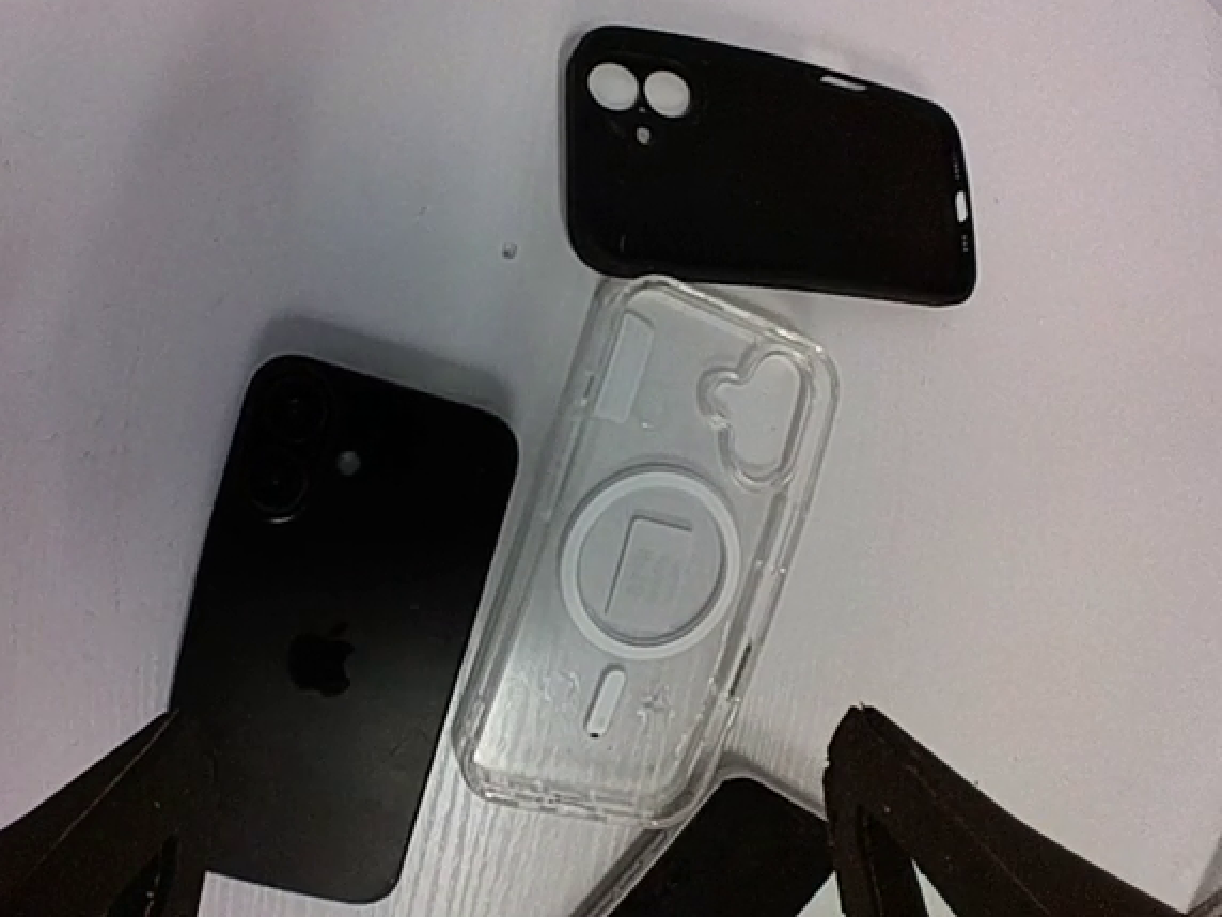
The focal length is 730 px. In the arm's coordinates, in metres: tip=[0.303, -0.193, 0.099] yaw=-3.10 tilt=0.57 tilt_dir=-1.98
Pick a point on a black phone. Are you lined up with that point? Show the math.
Black phone: pixel (748, 853)
Going straight down, the gripper lands at: (422, 618)
Offset right in the picture ≈ 0.099 m
Offset up in the picture ≈ -0.089 m
Picture right, in the arm's axes = (cos(yaw), sin(yaw)) = (cos(-3.10), sin(-3.10)) = (-0.999, -0.042)
Picture up, in the arm's axes = (-sin(yaw), cos(yaw)) = (0.042, -0.999)
Move = offset right · picture right + offset up · picture up = 0.099 · (-0.999, -0.042) + (-0.089) · (0.042, -0.999) = (-0.103, 0.085) m
New position = tip + move = (0.303, -0.193) + (-0.103, 0.085) = (0.200, -0.108) m
Distance to move = √((-0.103)² + 0.085²) = 0.134 m
Lined up (within 0.02 m)? 0.134 ≥ 0.02, so no
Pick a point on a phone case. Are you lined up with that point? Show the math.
Phone case: pixel (650, 558)
Going straight down, the gripper lands at: (422, 618)
Offset right in the picture ≈ 0.065 m
Offset up in the picture ≈ 0.012 m
Picture right, in the arm's axes = (cos(yaw), sin(yaw)) = (cos(-3.10), sin(-3.10)) = (-0.999, -0.042)
Picture up, in the arm's axes = (-sin(yaw), cos(yaw)) = (0.042, -0.999)
Move = offset right · picture right + offset up · picture up = 0.065 · (-0.999, -0.042) + 0.012 · (0.042, -0.999) = (-0.064, -0.015) m
New position = tip + move = (0.303, -0.193) + (-0.064, -0.015) = (0.239, -0.208) m
Distance to move = √((-0.064)² + (-0.015)²) = 0.066 m
Lined up (within 0.02 m)? 0.066 ≥ 0.02, so no
